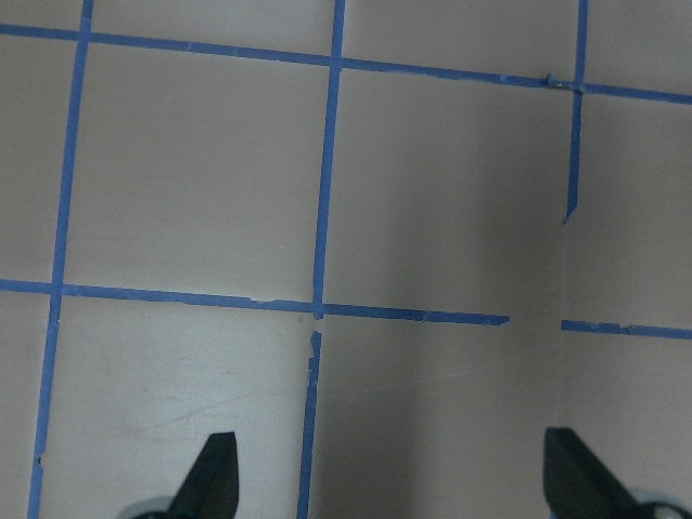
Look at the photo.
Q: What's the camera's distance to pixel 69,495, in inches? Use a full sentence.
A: The depth of pixel 69,495 is 17.8in.
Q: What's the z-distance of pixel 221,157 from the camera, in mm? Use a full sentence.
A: Along the camera's viewing axis, pixel 221,157 is 477mm out.
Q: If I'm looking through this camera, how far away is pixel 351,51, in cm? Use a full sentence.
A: Looking through the camera, pixel 351,51 is about 49.1cm away.
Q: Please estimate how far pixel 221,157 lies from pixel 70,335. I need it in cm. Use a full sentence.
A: Measured point to point, pixel 221,157 and pixel 70,335 are 21.6cm apart.
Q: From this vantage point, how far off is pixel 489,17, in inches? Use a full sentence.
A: Relative to the camera, pixel 489,17 sits at a depth of 19.7in.
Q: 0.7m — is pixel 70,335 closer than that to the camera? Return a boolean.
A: True
